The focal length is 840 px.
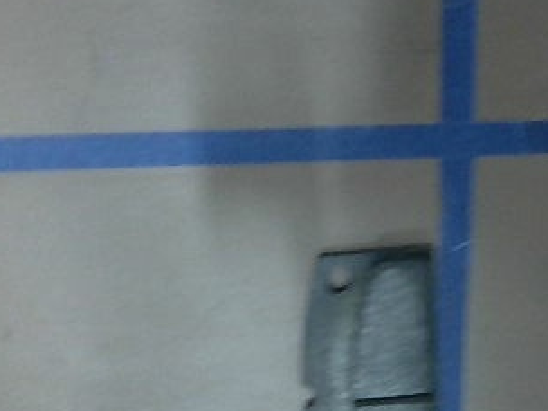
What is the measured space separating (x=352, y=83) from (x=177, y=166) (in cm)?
5.6

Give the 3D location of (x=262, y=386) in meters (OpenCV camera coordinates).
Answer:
(-0.003, 0.056, 0.263)

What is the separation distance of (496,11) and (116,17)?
0.104 metres

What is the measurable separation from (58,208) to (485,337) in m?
0.133

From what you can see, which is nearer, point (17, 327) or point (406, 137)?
point (406, 137)

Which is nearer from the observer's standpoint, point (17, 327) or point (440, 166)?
point (440, 166)

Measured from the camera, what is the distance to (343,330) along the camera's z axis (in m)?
0.250

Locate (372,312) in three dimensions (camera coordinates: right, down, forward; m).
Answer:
(0.029, 0.032, 0.244)

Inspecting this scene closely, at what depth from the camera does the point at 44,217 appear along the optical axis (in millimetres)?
253

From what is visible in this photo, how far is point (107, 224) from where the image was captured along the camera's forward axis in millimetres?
252

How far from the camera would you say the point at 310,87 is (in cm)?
23.7

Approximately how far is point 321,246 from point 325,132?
1.35 inches

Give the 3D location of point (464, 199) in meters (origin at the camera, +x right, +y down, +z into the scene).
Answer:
(0.056, -0.002, 0.242)

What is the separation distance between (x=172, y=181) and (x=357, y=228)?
2.18 inches

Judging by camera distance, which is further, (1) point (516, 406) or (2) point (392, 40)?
(1) point (516, 406)

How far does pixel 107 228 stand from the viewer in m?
0.252

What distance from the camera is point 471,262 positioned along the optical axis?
0.811 feet

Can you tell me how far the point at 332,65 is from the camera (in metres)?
0.235

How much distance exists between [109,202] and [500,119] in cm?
11.6

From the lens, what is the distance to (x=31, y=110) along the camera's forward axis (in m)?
0.244

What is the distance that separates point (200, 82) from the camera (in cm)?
23.9
